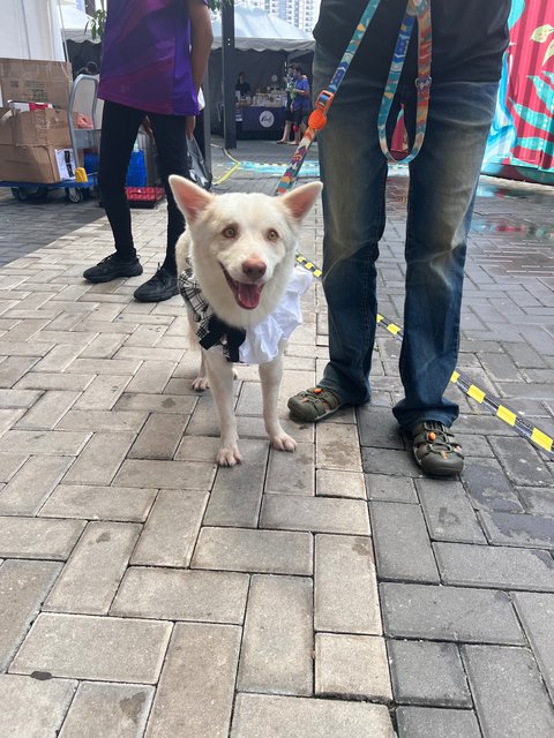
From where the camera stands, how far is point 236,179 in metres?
10.5

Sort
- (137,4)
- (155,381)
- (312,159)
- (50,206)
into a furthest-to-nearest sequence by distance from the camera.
(312,159) → (50,206) → (137,4) → (155,381)

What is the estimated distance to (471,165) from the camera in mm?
2199

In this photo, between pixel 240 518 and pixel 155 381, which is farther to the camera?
pixel 155 381

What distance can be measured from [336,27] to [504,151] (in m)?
10.6

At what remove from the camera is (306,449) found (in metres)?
2.46

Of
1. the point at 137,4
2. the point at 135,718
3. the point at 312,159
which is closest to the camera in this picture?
the point at 135,718

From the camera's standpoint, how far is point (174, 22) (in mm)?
3811

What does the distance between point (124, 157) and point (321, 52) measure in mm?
2292

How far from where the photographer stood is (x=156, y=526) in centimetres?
195

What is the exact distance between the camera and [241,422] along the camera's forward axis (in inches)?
105

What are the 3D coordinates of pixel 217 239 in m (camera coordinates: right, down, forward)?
(-0.22, -0.48, 2.07)

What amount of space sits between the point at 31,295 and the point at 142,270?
3.15 ft

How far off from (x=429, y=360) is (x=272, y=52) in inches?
856

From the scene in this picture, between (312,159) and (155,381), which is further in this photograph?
(312,159)

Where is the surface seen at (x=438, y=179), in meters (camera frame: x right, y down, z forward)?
(0.64, -0.75, 2.23)

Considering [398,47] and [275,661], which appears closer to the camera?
[275,661]

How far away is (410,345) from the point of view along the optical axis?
98.1 inches

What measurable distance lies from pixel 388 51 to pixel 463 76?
0.31 m

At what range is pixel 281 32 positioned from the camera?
21.5m

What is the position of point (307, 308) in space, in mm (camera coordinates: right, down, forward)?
(226, -448, 4160)

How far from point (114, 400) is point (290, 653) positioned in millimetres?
1667

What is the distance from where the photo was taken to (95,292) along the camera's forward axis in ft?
14.3
